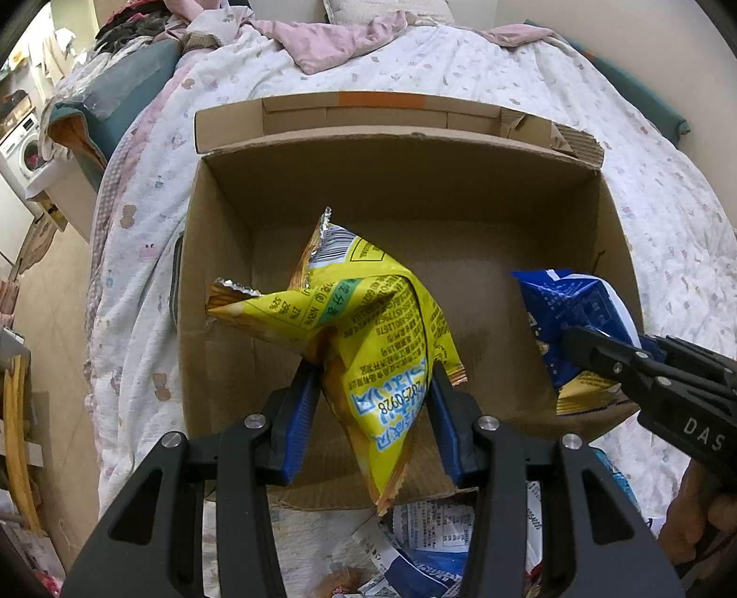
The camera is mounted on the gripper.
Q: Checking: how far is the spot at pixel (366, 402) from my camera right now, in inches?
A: 3.1
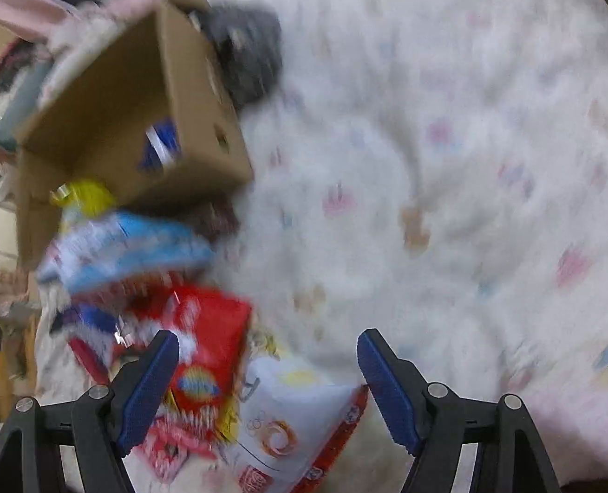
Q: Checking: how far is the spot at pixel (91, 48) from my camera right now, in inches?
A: 18.1
